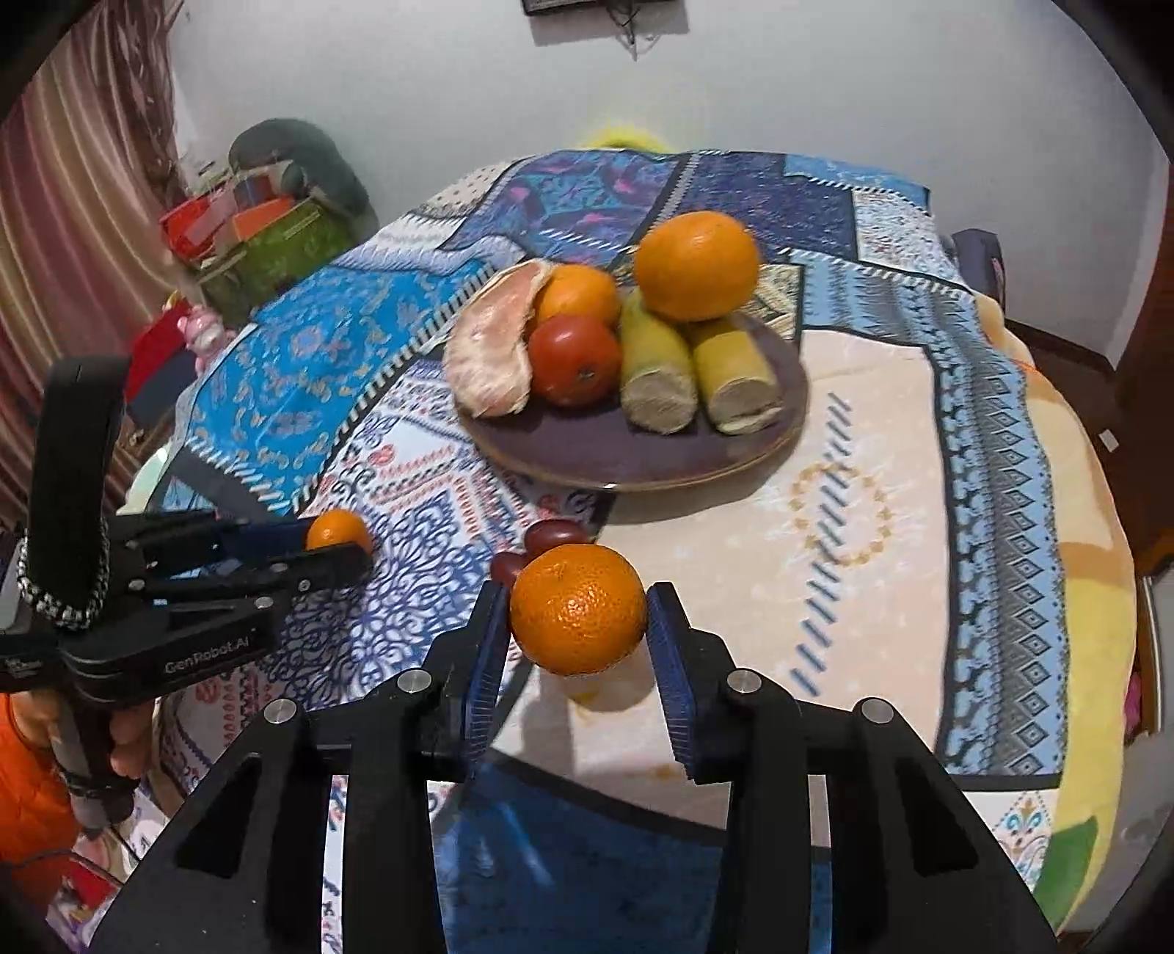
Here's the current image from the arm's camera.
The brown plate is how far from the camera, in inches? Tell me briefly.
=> Its depth is about 8.4 in.
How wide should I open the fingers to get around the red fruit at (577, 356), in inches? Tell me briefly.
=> It's about 1.8 in across.
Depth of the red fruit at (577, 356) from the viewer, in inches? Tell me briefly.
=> 8.3 in or so.
